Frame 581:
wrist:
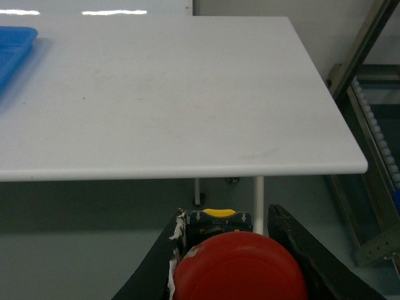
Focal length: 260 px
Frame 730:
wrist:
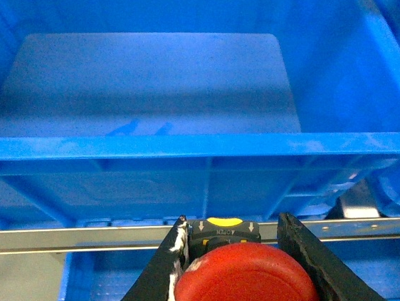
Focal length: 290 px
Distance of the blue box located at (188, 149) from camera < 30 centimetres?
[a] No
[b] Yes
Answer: b
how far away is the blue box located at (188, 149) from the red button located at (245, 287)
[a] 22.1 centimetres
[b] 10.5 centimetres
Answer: b
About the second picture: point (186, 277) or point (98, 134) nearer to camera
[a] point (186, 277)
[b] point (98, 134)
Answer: a
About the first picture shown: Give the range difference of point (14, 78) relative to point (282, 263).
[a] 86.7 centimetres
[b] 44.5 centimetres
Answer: b
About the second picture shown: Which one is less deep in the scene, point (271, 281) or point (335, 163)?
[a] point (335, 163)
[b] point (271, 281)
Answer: b
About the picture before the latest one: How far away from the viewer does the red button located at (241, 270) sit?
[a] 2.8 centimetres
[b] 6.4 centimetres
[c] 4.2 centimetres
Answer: b
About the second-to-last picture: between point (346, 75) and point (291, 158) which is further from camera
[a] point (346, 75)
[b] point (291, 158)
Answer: a
